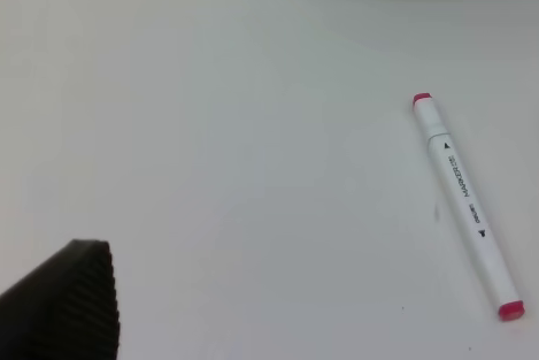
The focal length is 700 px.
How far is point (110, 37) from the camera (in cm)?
52.0
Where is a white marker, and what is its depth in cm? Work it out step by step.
Pixel: (466, 205)
Opposite edges: (417, 95), (513, 320)
Span in the image = √((513 − 417)² + (320 − 95)²) = 245 px
True span ≈ 15.4 cm
Depth = focal length × true span ÷ span in the image = 700 × 15.4 ÷ 245 = 44.0 cm
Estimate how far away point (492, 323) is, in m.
0.371
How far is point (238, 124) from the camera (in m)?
0.463
